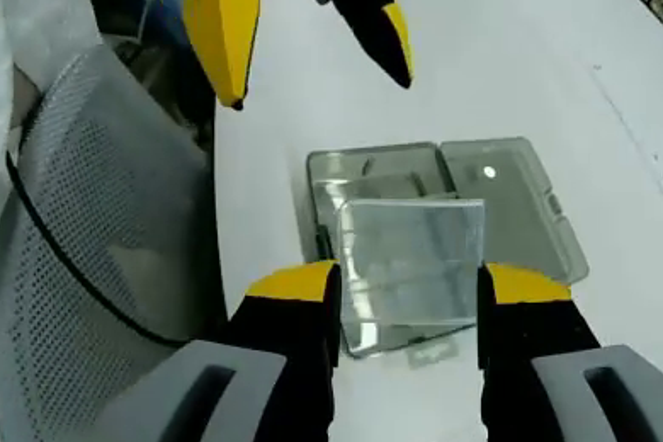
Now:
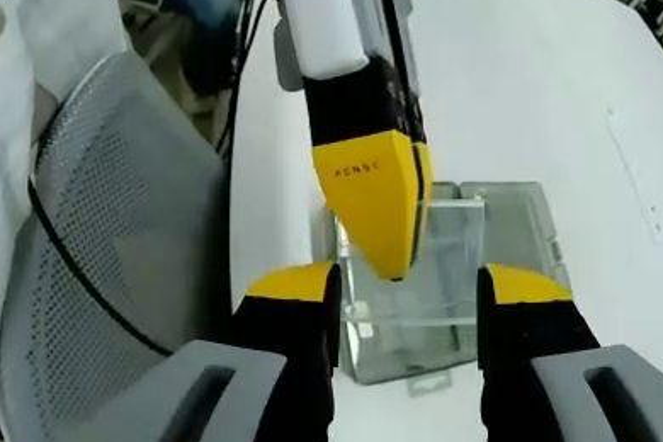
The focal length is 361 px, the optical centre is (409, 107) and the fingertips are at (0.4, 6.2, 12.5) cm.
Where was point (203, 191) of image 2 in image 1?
[186, 180]
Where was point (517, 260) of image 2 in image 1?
[515, 228]
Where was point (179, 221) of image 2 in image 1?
[163, 207]
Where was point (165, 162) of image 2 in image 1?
[145, 149]
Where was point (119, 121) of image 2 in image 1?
[97, 107]
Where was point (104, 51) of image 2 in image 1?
[80, 47]
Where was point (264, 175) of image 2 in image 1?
[246, 161]
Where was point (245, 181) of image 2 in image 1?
[228, 167]
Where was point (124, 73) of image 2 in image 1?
[99, 63]
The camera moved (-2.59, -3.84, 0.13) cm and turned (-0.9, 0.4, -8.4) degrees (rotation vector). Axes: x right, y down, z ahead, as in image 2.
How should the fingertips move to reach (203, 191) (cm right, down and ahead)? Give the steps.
Match in image 1: (186, 180)
Lens distortion: too large to triangulate
Estimated depth ≈ 25.1 cm
Right of the camera ≈ -16.6 cm
Down from the camera ≈ 6.7 cm
Offset = (right, down, depth) - fingertips = (-16.6, 6.7, 25.1) - (0.4, 6.2, 12.5) = (-17.0, 0.5, 12.6) cm
Between the fingers? no
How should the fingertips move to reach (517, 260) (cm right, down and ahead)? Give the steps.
Match in image 1: (515, 228)
Lens distortion: too large to triangulate
Estimated depth ≈ 31.8 cm
Right of the camera ≈ 10.6 cm
Down from the camera ≈ 15.0 cm
Offset = (right, down, depth) - fingertips = (10.6, 15.0, 31.8) - (0.4, 6.2, 12.5) = (10.2, 8.8, 19.3) cm
Between the fingers? no
